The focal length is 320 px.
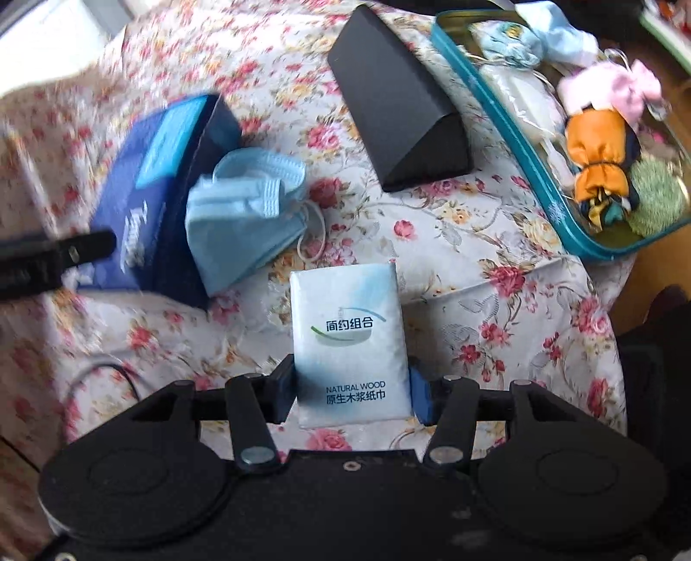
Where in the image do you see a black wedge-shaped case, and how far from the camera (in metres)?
(397, 99), 0.164 metres

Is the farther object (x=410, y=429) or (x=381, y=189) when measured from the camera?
(x=381, y=189)

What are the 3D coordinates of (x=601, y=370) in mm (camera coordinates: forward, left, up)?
(151, -155, -53)

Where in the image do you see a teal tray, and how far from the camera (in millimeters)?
(497, 112), 201 millimeters

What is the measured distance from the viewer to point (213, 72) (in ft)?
0.912

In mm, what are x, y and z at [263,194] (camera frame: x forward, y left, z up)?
(159, 46, 47)

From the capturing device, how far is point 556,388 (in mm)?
150

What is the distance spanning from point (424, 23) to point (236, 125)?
0.236m

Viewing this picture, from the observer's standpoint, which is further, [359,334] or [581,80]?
[581,80]

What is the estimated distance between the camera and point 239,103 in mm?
250

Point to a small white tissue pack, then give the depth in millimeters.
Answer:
(350, 341), 131 millimeters

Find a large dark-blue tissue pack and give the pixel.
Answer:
(143,194)

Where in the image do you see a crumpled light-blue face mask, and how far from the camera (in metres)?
[242,225], 0.165 metres

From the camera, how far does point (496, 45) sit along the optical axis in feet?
0.647

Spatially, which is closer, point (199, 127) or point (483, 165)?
point (199, 127)

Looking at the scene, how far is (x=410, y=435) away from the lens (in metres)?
0.155

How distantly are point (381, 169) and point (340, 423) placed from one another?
0.141 meters

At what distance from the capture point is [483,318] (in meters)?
0.166

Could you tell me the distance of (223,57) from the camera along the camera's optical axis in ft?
0.932

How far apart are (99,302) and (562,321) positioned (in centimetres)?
35.0

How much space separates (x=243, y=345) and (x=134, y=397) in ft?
0.344

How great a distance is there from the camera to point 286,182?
181 millimetres
